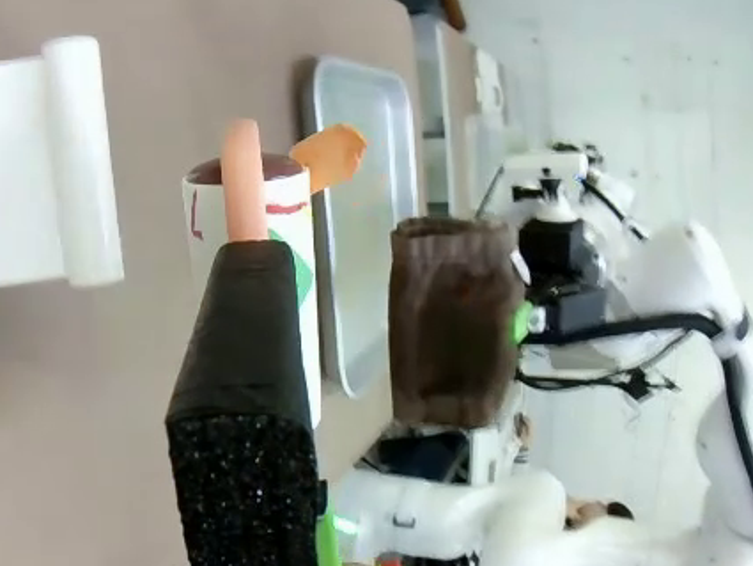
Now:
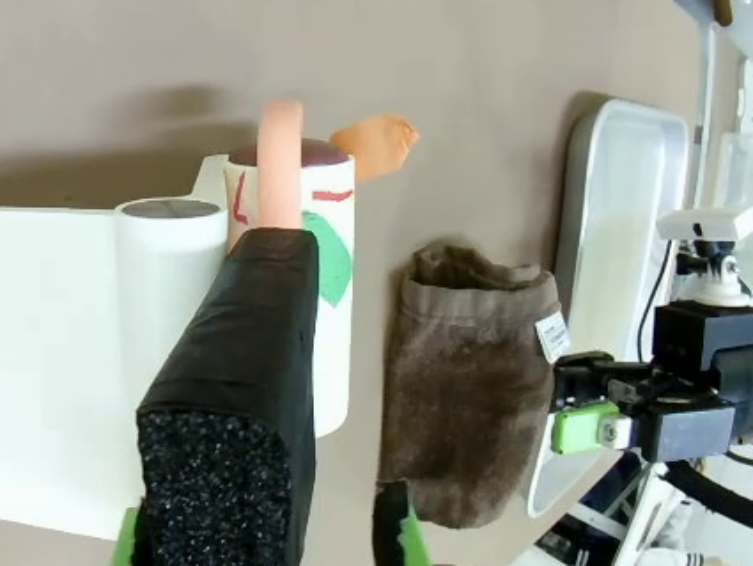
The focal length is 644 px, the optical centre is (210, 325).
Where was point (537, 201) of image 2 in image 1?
[283, 135]
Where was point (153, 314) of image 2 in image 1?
[67, 94]
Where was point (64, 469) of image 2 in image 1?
[11, 230]
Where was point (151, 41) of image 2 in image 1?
[19, 12]
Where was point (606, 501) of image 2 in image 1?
[441, 469]
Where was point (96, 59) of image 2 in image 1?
out of view
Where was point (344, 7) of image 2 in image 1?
out of view
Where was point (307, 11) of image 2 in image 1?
out of view
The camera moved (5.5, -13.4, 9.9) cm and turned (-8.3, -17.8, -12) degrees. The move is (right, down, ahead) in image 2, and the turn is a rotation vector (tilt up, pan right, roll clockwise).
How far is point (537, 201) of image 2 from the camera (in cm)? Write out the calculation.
Same point in image 1: (283, 135)
Lens distortion: too large to triangulate
Depth: about 39.5 cm
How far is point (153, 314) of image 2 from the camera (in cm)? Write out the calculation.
Same point in image 1: (67, 94)
Lens distortion: too large to triangulate
Depth: about 14.2 cm
